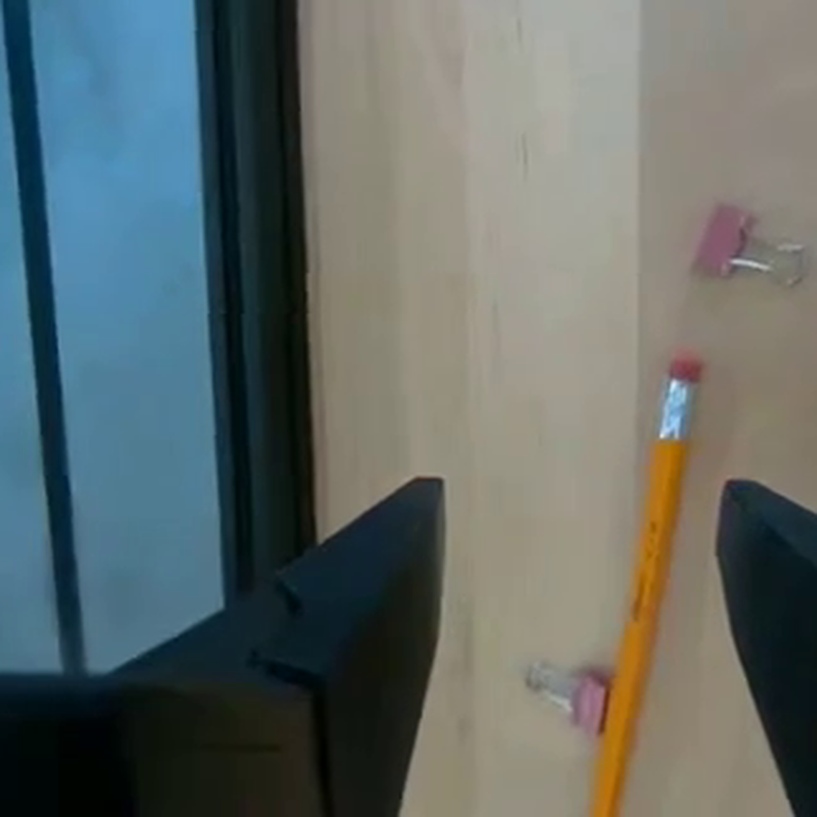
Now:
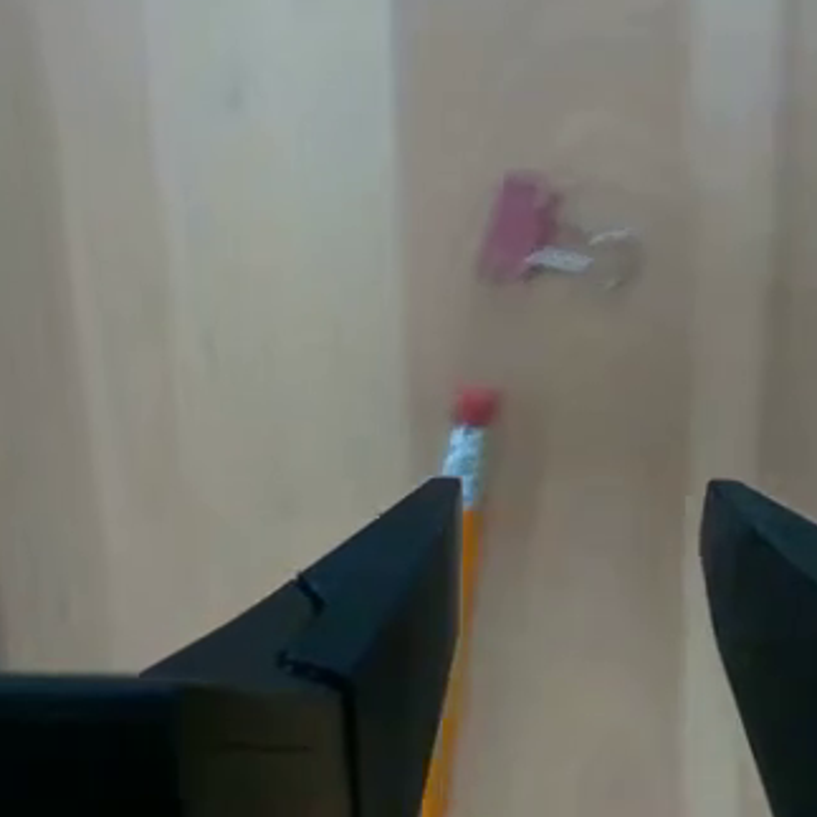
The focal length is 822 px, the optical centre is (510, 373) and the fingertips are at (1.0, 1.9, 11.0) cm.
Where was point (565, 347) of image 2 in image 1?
[755, 326]
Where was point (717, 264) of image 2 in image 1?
out of view
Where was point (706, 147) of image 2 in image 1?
out of view
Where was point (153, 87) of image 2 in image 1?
[469, 148]
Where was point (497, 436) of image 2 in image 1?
[703, 390]
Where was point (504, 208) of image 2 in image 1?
[714, 226]
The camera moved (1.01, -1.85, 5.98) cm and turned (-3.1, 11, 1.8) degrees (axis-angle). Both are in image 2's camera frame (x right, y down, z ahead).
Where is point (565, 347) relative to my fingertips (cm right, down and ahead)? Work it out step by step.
Match in image 1: (755, 326)
Lens distortion: small
Without the rotation = (755, 326) rotated by (3.1, -11, -1.8) degrees = (589, 279)
Parallax in y = 279 − 347 = -68 px
Pixels from centre = 279 − 373 = -94 px
Depth = (focal length × move down − pixels from centre × move ahead) / parallax = (822 × (-1.85) − (-94) × 5.98) / (-68) = (-1520.7 − (-562.12)) / (-68) = -958.58 / (-68) = 14.1 cm
Right of the camera = (x − centre x) × depth / focal length = (565 − 510) × 14.1 / 822 = 0.9 cm
Down from the camera = (y − centre y) × depth / focal length = (347 − 373) × 14.1 / 822 = -0.4 cm
From the fingertips = (right, down, depth) − fingertips = (0.9, -0.4, 14.1) − (1.0, 1.9, 11.0) = (-0.1, -2.3, 3.1) cm
Is that point where the fingertips would close? no
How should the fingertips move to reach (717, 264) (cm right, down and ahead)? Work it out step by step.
Match in image 1: out of view, so can't triangulate
Depth ≈ 13.1 cm
Right of the camera = (x − centre x) × depth / focal length = (717 − 510) × 13.1 / 822 = 3.3 cm
Down from the camera = (y − centre y) × depth / focal length = (264 − 373) × 13.1 / 822 = -1.7 cm
From the fingertips = (right, down, depth) − fingertips = (3.3, -1.7, 13.1) − (1.0, 1.9, 11.0) = (2.3, -3.6, 2.1) cm
Is that point where the fingertips would close? no
